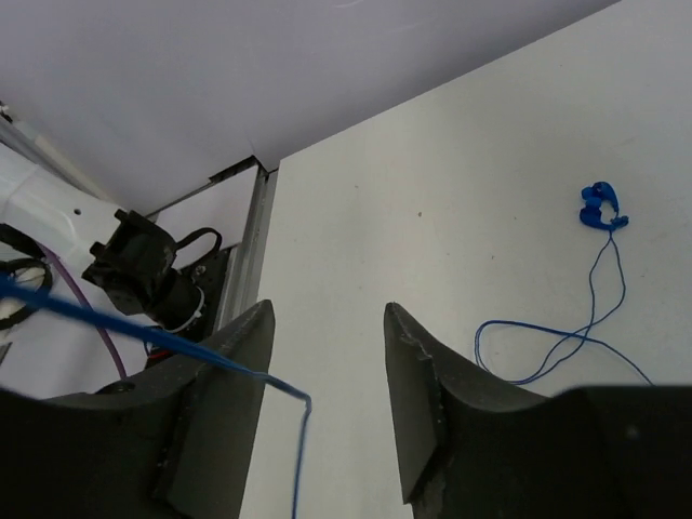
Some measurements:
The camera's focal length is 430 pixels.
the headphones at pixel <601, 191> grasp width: 3.2 cm
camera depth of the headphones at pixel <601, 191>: 35.3 cm
